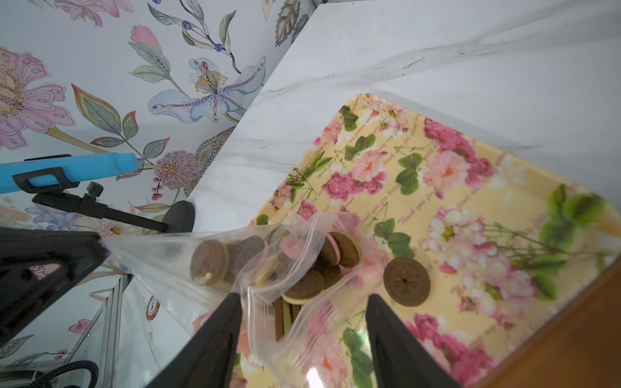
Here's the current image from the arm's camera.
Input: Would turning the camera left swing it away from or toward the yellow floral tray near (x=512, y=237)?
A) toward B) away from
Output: B
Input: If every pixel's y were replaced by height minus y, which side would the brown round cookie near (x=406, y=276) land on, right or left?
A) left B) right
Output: B
